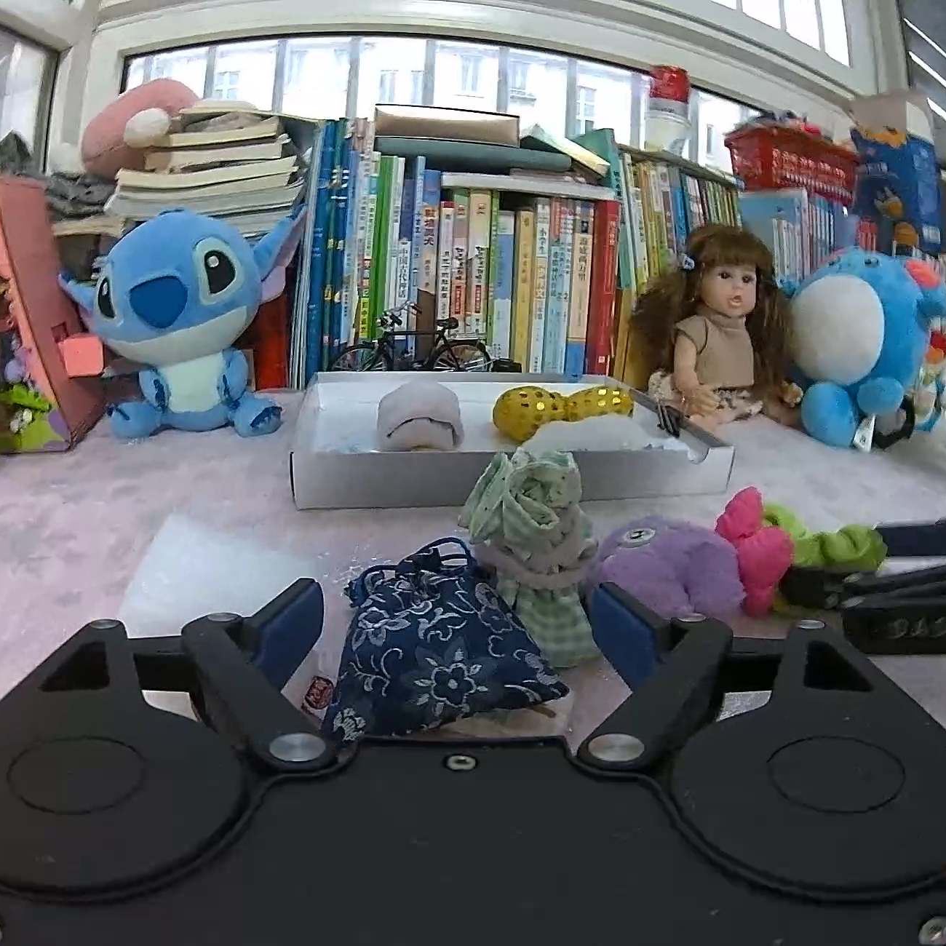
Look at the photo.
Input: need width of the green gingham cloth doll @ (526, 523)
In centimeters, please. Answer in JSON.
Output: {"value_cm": 4.1}
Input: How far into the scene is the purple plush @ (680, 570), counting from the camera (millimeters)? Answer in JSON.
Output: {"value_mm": 218}
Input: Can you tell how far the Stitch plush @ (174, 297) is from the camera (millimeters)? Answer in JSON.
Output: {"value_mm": 350}
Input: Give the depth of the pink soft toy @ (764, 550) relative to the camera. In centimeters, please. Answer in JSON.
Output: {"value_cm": 21.9}
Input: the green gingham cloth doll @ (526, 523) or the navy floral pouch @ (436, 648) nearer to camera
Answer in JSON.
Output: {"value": "navy floral pouch"}
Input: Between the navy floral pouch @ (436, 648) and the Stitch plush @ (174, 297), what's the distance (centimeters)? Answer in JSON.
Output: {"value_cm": 33.1}
